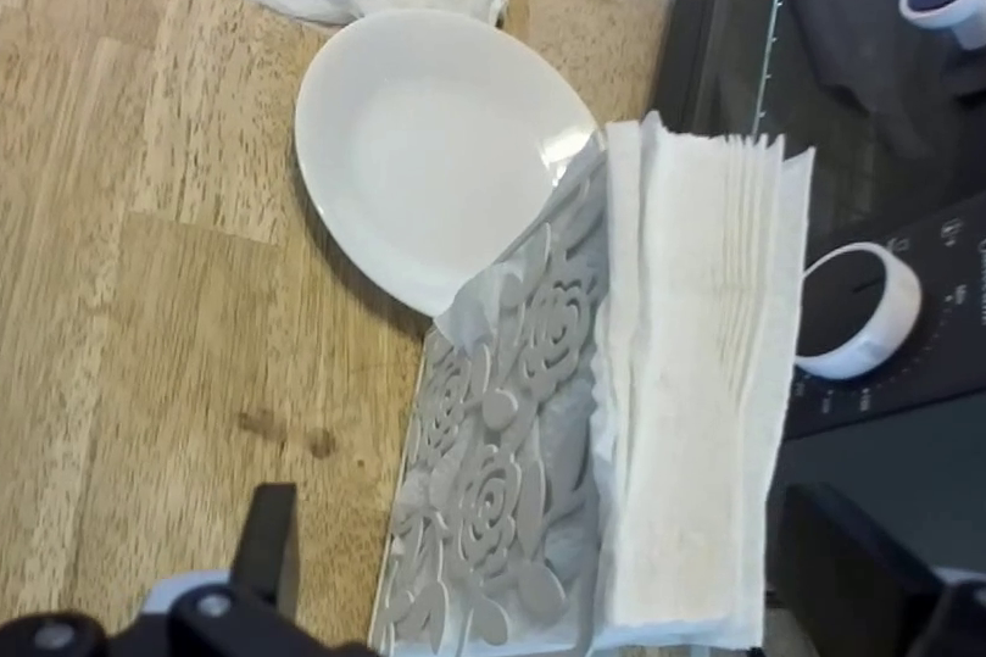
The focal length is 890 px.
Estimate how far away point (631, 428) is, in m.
0.217
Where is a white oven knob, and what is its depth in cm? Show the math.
Pixel: (862, 298)
Endpoints: (854, 377), (867, 243)
Size in the image = √((867 − 854)² + (377 − 243)²) = 135 px
Actual size ≈ 4.1 cm
Depth = focal length × actual size ÷ size in the image = 890 × 4.1 ÷ 135 = 27.0 cm
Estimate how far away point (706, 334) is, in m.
0.227
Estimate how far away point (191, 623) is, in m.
0.110
